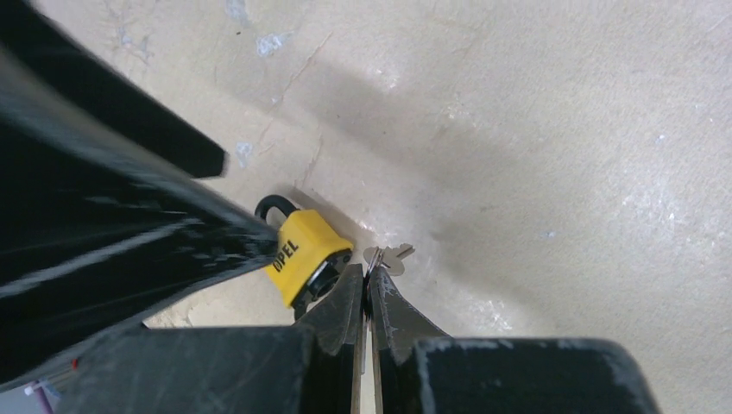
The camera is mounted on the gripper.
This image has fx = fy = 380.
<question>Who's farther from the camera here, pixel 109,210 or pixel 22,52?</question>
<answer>pixel 22,52</answer>
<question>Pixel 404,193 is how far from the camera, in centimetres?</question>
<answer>20.2</answer>
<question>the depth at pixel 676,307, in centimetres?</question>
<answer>15.6</answer>
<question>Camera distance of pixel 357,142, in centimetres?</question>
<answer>21.1</answer>
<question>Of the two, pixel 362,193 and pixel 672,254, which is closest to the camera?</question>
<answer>pixel 672,254</answer>
